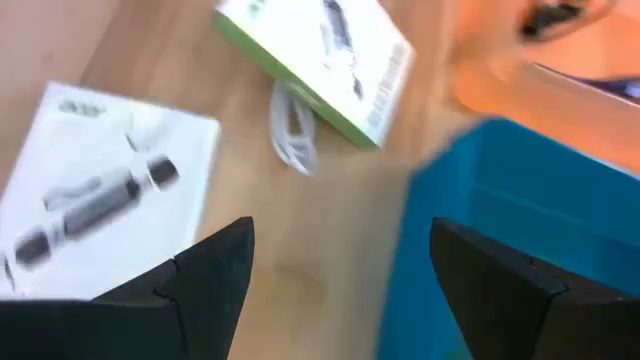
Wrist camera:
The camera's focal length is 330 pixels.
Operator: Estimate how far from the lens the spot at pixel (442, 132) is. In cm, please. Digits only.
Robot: 23.3
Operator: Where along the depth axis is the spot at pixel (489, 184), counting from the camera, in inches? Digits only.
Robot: 9.2
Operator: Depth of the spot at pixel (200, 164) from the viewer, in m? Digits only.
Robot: 0.177
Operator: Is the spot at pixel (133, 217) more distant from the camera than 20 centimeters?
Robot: No.
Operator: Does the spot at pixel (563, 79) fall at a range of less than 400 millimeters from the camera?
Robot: Yes.
